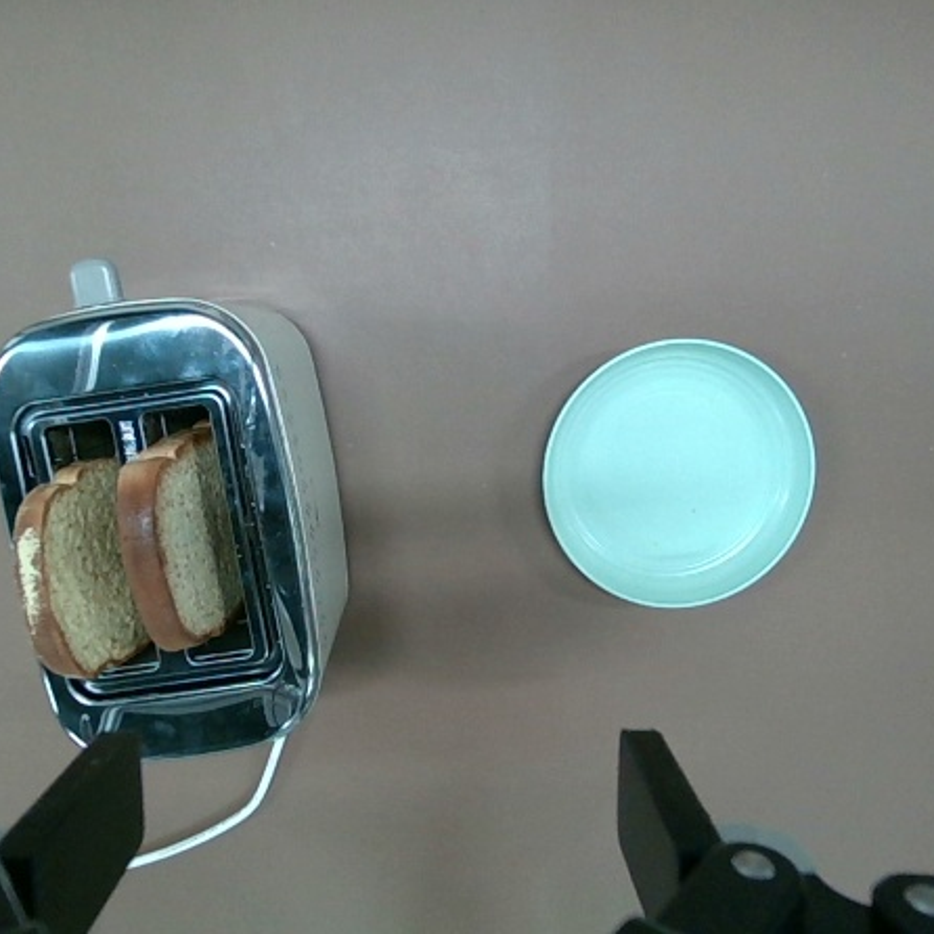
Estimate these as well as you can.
Would a 100 millimetres slot accommodate the plate at (681, 451) widthwise? True or false?
false
distance camera the slice at (179, 547)
Give it in mm.
405 millimetres
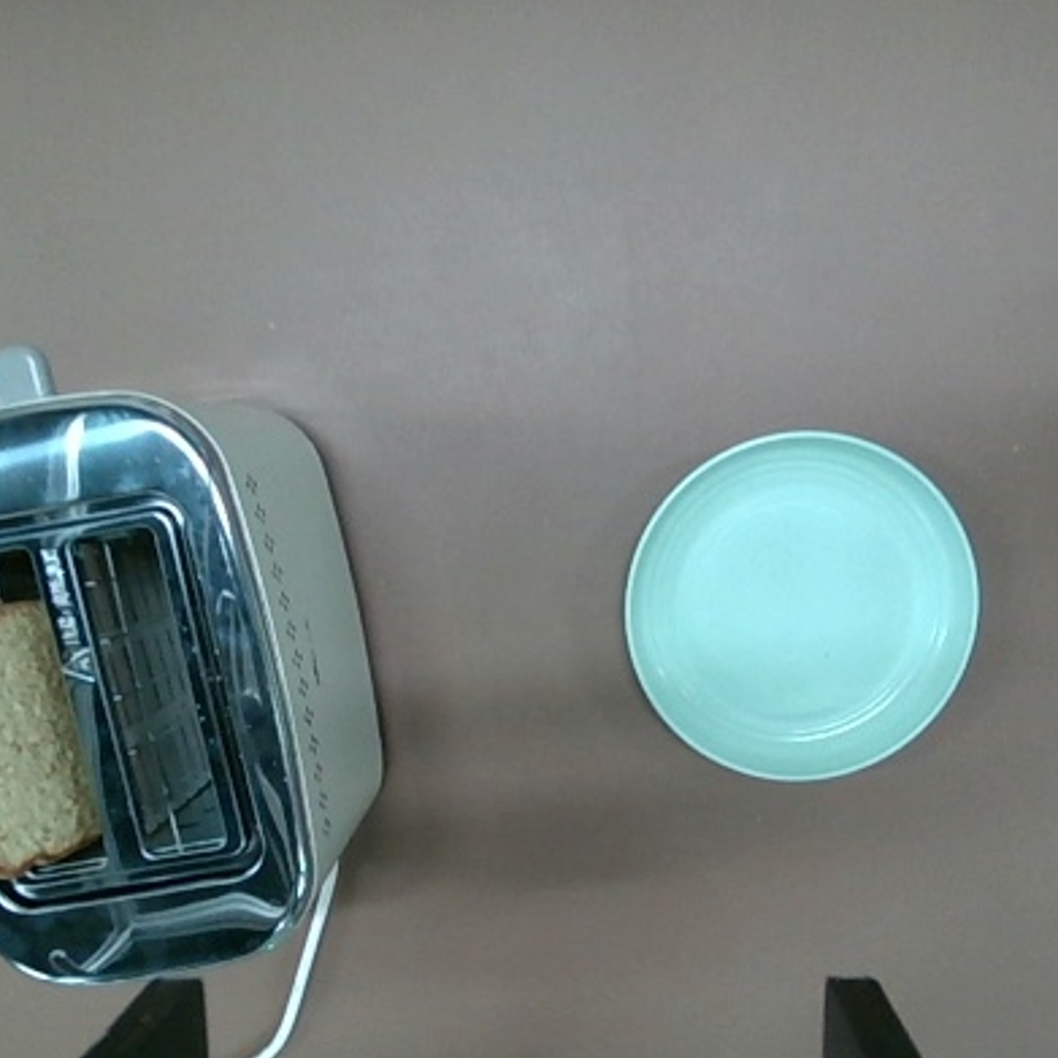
distance camera the toaster at (171, 531)
Give it in mm.
421 millimetres
